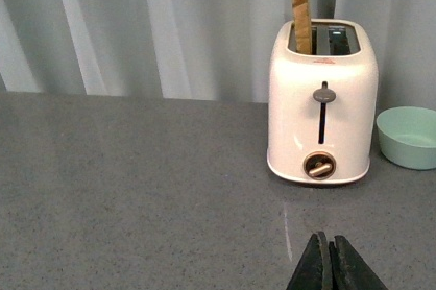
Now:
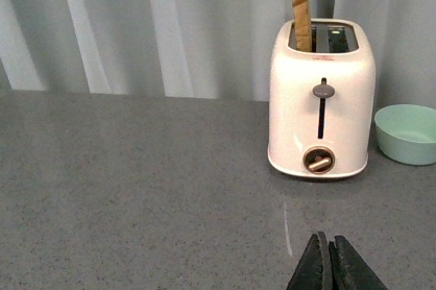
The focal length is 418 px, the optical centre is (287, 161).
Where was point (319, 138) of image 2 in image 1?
[320, 143]
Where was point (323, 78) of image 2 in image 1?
[324, 82]
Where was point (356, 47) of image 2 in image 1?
[357, 49]
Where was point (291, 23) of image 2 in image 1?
[291, 24]
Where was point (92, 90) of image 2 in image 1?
[88, 91]
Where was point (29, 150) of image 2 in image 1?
[23, 155]
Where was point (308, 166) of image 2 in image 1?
[308, 171]
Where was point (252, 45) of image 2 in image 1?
[252, 46]
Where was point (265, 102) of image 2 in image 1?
[264, 104]
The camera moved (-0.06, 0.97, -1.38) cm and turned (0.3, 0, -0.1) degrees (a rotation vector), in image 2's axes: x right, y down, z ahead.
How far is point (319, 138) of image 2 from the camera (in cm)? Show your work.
In image 1: (320, 143)
Lens distortion: small
Without the rotation = (320, 143) rotated by (-0.3, 0, 0.1) degrees = (320, 145)
Parallax in y = 145 - 138 = 7 px, too small to triangulate
Depth: about 50.3 cm
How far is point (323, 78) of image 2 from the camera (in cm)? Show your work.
In image 1: (324, 82)
Lens distortion: small
Without the rotation = (324, 82) rotated by (-0.3, 0, 0.1) degrees = (324, 84)
Parallax in y = 84 - 78 = 6 px, too small to triangulate
Depth: about 46.7 cm
